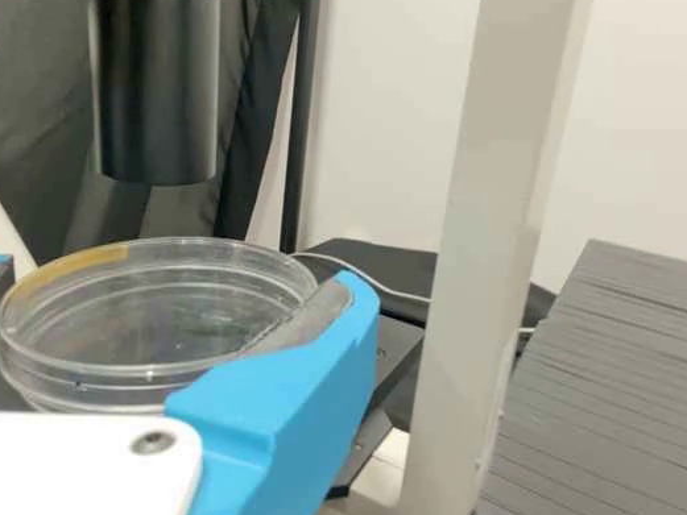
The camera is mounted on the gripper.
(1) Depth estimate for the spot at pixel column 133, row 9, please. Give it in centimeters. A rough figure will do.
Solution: 19 centimeters
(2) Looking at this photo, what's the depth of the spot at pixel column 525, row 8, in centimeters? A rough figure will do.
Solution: 14 centimeters
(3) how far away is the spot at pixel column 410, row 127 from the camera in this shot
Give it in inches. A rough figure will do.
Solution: 40 inches
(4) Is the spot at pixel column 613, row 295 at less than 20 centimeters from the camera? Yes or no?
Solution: no
